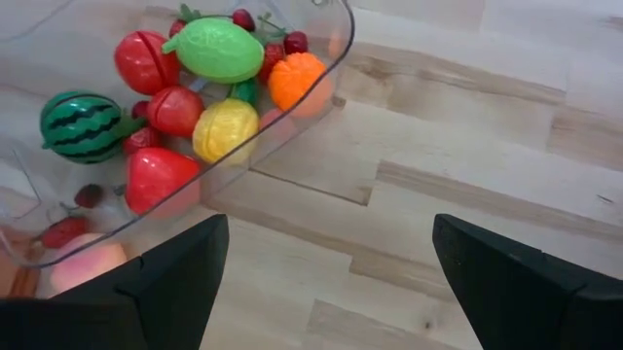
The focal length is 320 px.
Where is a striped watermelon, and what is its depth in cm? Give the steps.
Pixel: (80, 126)
Endpoints: (73, 160), (102, 95)
Span in pixels = √((102 − 73)² + (160 − 95)²) = 71 px
Physical span ≈ 5.8 cm
Depth = focal length × physical span / span in pixels = 320 × 5.8 / 71 = 26.1 cm
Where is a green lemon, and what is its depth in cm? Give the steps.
Pixel: (219, 49)
Endpoints: (182, 29), (257, 73)
Span in pixels = √((257 − 182)² + (73 − 29)²) = 87 px
Physical span ≈ 6.5 cm
Depth = focal length × physical span / span in pixels = 320 × 6.5 / 87 = 23.9 cm
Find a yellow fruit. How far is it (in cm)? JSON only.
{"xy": [226, 130], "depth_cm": 24.7}
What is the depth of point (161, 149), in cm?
25.4
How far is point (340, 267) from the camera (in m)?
0.27
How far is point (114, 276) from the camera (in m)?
0.06
